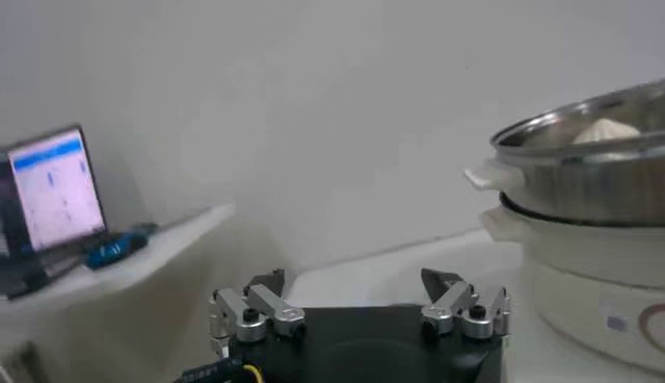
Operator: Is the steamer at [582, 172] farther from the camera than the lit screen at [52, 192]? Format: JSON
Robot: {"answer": false}
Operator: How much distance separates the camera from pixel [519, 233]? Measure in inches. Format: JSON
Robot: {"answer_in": 14.2}
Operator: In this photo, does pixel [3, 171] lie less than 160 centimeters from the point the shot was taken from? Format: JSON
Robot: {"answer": true}
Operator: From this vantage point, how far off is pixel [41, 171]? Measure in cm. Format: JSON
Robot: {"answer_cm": 69.4}
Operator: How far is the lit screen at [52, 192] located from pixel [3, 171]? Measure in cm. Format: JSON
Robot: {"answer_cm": 10.7}
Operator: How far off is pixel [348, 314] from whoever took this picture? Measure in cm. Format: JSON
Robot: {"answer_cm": 17.1}
